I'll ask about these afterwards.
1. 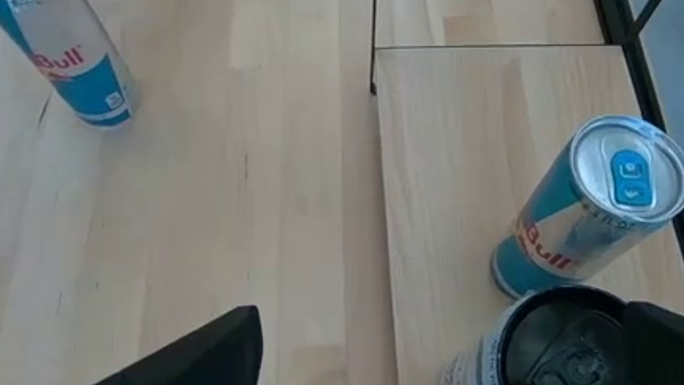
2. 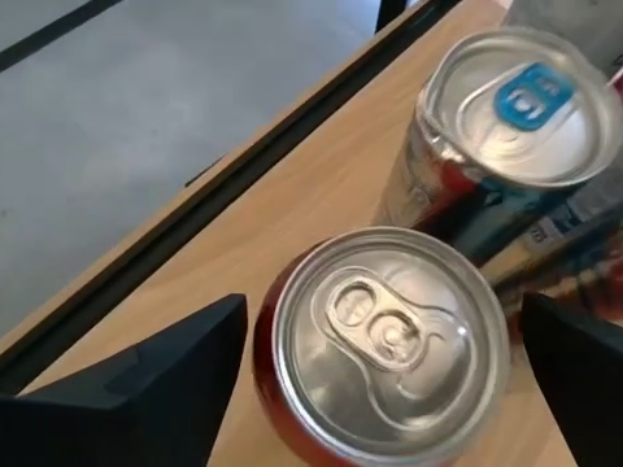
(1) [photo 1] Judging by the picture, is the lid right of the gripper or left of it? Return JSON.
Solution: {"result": "right"}
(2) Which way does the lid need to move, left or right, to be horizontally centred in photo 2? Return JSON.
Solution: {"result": "left"}
